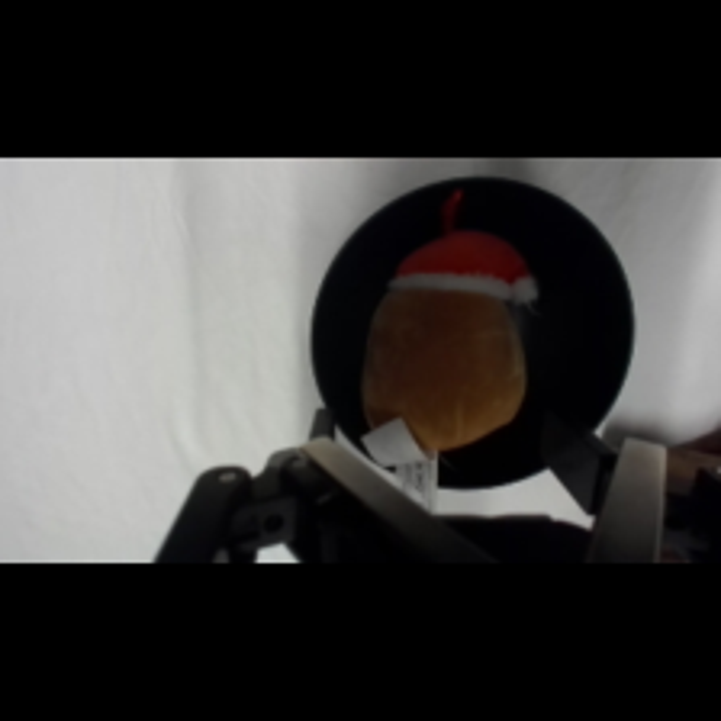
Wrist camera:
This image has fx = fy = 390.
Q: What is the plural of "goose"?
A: Geese
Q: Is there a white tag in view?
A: Yes, a white tag is visible near the gripper.
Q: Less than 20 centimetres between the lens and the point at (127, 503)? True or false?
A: False.
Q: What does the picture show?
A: A robot gripper is over a round black dish holding a brown plush toy with a red and white hat, on a white cloth-like surface.
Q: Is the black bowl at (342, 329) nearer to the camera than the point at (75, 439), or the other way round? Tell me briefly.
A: That would be the black bowl at (342, 329).
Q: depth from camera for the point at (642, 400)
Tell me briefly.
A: Somewhere near 27.7 centimetres.
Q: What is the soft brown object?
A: It looks like a plush toy.
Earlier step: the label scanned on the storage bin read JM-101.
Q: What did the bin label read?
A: JM-101
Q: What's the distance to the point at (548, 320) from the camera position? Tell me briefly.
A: That's 25.4 centimetres.
